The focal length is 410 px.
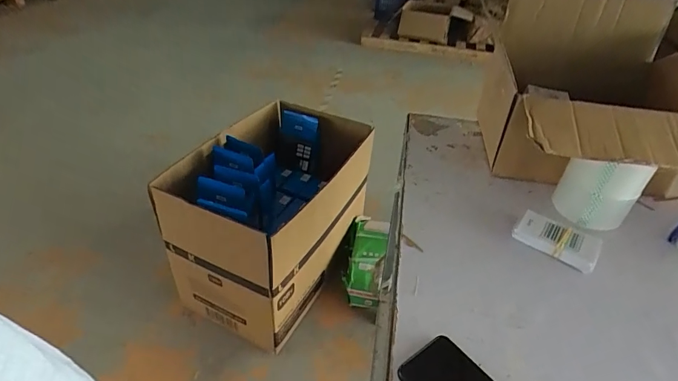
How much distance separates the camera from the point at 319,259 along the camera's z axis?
133.9 centimetres

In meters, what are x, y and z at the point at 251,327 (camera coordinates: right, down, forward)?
(-0.263, 0.412, 1.232)

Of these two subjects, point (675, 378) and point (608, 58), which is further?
point (608, 58)

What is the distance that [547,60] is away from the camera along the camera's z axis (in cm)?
90.8

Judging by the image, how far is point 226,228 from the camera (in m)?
1.006

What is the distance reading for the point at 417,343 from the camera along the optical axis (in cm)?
46.1

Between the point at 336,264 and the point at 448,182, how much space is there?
90.9cm

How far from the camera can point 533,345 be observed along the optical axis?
1.580ft

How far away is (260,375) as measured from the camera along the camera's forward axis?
120.3 centimetres

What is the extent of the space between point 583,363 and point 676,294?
20.8 centimetres

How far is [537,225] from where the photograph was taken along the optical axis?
0.629 meters

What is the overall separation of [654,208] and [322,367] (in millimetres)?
1005

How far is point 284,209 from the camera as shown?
54.98 inches

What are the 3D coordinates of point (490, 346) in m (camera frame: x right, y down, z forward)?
(0.175, 0.180, 0.473)

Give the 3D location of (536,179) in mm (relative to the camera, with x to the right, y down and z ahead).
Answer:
(367, -21, 763)

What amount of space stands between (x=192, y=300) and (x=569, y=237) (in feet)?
3.637

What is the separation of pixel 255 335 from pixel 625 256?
0.995 m

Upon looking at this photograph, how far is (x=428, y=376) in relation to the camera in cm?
49.7

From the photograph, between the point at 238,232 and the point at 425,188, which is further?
the point at 238,232

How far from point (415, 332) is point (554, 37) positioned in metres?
0.737

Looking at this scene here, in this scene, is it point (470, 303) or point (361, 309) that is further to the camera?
point (361, 309)

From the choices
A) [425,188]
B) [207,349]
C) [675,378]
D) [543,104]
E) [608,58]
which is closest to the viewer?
[675,378]

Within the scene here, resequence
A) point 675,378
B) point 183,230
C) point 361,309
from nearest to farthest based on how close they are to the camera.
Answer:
point 675,378
point 183,230
point 361,309
